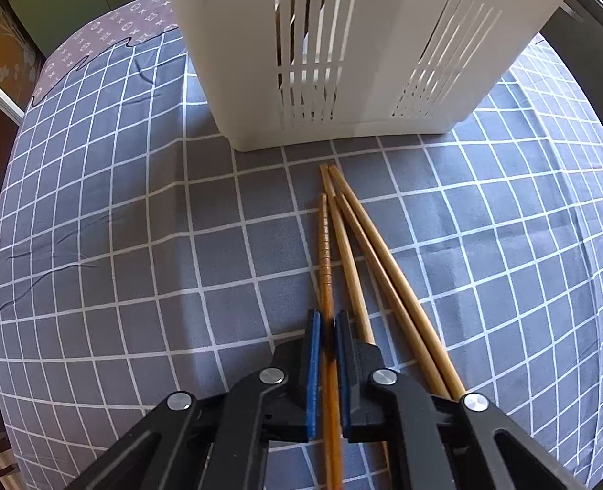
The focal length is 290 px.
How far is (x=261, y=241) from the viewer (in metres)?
0.14

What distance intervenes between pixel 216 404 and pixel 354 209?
104 mm

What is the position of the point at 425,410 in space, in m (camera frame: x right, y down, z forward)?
(0.031, 0.043, 0.062)

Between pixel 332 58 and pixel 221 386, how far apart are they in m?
0.14

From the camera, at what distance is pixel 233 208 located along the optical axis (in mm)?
142

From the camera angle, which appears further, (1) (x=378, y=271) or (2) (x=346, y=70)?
(1) (x=378, y=271)

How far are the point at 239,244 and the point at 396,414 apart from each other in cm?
10.1

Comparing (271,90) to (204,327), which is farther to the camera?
(204,327)

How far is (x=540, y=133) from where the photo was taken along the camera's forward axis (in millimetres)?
158

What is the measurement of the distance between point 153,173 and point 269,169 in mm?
67

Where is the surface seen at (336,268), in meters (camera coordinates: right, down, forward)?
(0.016, 0.011, 0.135)

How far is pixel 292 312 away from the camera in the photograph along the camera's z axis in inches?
5.14

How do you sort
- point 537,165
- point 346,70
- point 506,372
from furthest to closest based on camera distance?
1. point 537,165
2. point 506,372
3. point 346,70

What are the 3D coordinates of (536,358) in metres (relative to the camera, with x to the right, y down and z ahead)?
(0.137, 0.068, 0.122)

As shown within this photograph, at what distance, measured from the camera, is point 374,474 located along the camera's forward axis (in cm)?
11.1

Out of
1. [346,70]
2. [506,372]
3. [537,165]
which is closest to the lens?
[346,70]

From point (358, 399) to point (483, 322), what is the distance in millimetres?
96

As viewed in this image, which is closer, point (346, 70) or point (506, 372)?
point (346, 70)

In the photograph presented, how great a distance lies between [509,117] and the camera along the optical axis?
0.528ft

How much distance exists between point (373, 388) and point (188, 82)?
0.20 m

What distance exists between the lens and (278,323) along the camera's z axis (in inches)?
5.09

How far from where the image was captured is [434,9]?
0.07 m

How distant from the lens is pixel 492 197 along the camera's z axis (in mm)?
145
